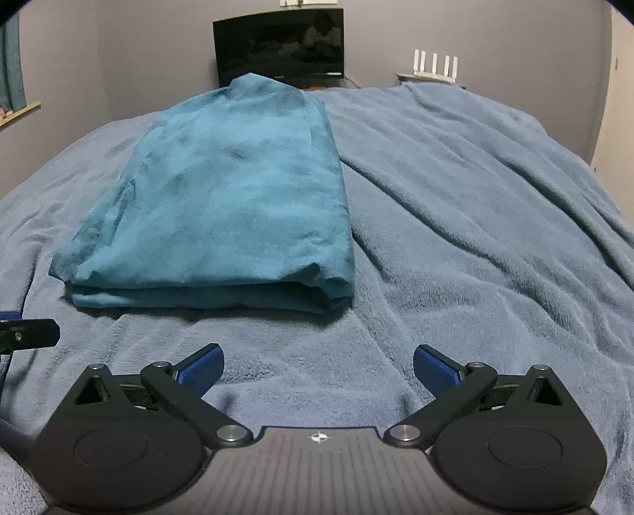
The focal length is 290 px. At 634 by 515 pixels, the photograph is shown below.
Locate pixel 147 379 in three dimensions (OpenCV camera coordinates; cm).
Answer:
(-5.3, 3.3, 7.6)

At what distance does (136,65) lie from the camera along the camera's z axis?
1.404 metres

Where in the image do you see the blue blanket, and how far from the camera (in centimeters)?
[476, 198], 38.7 centimeters

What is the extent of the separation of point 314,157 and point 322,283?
5.17 inches

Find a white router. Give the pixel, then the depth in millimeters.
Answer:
(434, 63), 1352 millimeters

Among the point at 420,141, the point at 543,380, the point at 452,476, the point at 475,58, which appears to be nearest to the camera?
the point at 452,476

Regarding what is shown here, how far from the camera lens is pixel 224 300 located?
0.792 feet

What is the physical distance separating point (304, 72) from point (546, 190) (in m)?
1.513

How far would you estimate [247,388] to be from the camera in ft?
0.690

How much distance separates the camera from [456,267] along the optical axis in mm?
270

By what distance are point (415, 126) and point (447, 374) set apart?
674 mm

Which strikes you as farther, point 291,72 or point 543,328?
point 291,72

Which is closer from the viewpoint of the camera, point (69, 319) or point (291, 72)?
point (69, 319)

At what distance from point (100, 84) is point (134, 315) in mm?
2467

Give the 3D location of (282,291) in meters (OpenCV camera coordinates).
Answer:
(-0.030, 0.014, 0.239)

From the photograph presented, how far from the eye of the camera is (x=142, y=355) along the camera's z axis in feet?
0.736

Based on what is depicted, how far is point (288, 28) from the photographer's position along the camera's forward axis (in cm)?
120.3

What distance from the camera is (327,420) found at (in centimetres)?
17.5

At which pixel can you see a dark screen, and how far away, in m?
[279,48], 1.291 m

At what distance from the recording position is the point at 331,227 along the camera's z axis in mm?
230
